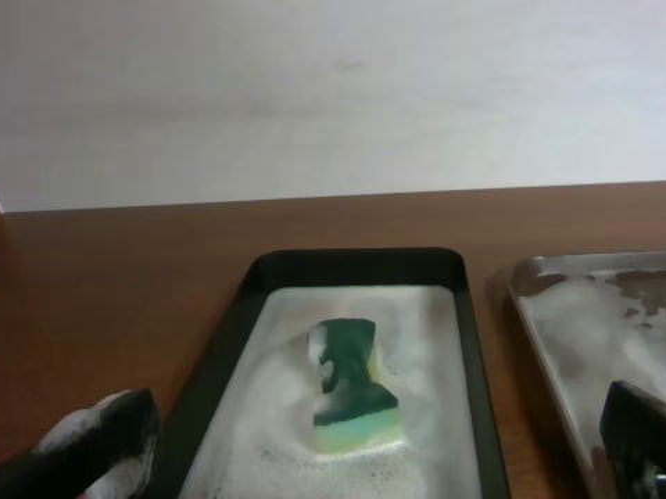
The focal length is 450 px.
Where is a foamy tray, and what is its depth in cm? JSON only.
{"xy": [236, 449], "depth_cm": 28.0}
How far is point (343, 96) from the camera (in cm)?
56.8
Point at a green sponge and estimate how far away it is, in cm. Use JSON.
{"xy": [360, 422], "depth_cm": 26.6}
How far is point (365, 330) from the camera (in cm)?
32.7
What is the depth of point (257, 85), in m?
0.562
